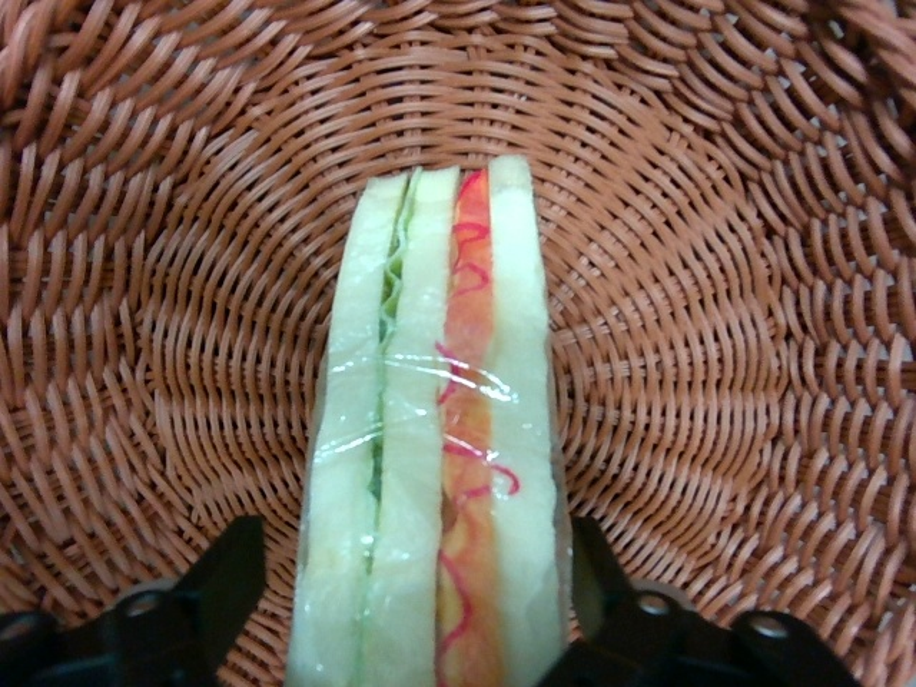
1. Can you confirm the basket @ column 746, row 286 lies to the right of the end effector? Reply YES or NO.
YES.
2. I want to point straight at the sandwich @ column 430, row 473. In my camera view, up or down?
Up.
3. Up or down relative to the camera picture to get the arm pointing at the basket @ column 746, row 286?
Up.
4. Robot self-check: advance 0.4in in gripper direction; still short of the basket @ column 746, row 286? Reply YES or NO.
YES.
